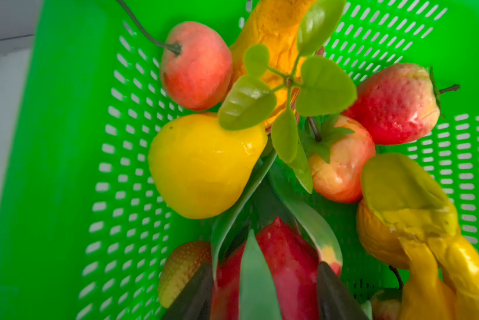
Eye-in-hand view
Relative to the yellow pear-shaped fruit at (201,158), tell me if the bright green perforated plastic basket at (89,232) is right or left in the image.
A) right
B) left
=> B
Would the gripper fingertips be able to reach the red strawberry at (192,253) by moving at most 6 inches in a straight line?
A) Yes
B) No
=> A
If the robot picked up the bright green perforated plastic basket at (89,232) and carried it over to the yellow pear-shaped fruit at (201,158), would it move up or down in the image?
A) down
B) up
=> B
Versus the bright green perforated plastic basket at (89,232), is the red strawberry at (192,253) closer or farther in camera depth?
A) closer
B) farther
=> B
